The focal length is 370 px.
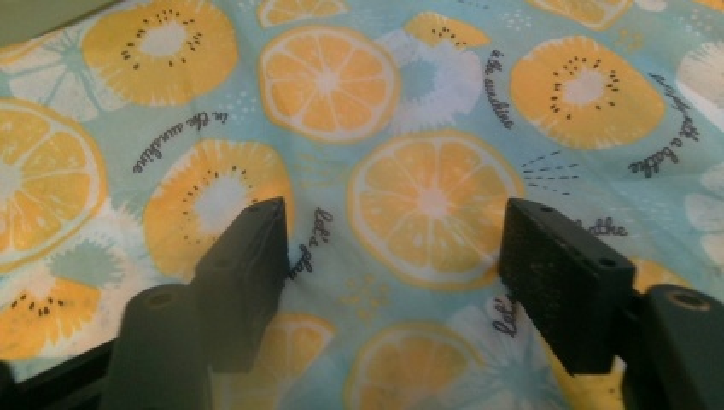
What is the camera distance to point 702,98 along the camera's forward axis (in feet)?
0.459

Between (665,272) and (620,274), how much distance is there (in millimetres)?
52

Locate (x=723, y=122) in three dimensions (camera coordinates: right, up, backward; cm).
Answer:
(12.4, 2.8, -12.6)

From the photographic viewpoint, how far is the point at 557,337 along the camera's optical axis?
0.256 ft

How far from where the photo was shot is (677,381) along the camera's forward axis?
5.1cm

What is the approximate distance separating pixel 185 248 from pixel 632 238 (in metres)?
0.135

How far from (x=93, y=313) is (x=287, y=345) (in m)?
0.056

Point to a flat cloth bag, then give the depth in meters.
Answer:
[427,197], 0.115 meters

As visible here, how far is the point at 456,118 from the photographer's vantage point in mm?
141

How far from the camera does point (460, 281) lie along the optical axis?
10.1 cm

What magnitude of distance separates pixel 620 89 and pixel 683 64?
0.030 meters

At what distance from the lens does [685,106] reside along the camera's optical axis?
0.450 feet

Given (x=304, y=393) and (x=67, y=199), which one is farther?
(x=67, y=199)

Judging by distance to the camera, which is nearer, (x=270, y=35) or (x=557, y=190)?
(x=557, y=190)

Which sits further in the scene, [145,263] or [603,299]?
[145,263]

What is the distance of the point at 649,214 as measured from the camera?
0.374 feet

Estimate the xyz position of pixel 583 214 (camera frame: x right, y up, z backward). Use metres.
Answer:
(0.069, -0.003, -0.116)

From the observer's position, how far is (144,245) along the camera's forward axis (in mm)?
115
